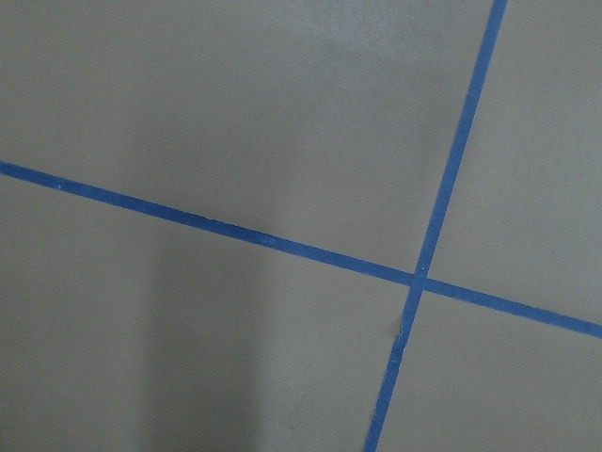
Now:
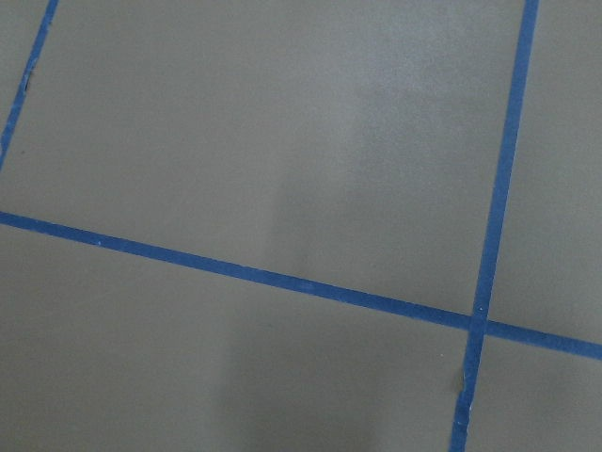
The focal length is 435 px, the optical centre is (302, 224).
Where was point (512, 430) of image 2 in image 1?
[435, 368]
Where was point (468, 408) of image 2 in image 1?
[402, 349]
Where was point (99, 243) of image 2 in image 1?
[59, 186]
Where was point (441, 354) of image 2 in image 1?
[384, 305]
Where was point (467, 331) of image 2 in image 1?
[408, 287]
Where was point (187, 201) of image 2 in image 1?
[151, 149]
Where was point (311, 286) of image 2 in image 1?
[273, 241]
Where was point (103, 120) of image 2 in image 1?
[57, 52]
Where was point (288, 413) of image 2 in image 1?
[247, 351]
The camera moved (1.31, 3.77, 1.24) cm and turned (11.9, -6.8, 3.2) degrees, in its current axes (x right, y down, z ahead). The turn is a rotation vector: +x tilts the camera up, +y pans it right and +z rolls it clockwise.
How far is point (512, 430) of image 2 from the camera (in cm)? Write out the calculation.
Match in image 1: (435, 368)
Lens distortion: small
With the camera's turn undone = (435, 368) rotated by (-11.9, 6.8, -3.2) degrees = (523, 477)
Shift in y = 477 − 430 = 47 px
Pixels from centre = 477 − 224 = 253 px
Depth = (focal length × move down − pixels from centre × move ahead) ÷ shift = (435 × 3.77 − 253 × 1.24) ÷ 47 = (1639.95 − 313.72) ÷ 47 = 1326.23 ÷ 47 = 28.2 cm
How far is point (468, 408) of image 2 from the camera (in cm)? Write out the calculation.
Match in image 1: (402, 349)
Lens distortion: small
With the camera's turn undone = (402, 349) rotated by (-11.9, 6.8, -3.2) degrees = (481, 454)
Shift in y = 454 − 408 = 46 px
Pixels from centre = 454 − 224 = 230 px
Depth = (focal length × move down − pixels from centre × move ahead) ÷ shift = (435 × 3.77 − 230 × 1.24) ÷ 46 = (1639.95 − 285.2) ÷ 46 = 1354.75 ÷ 46 = 29.5 cm
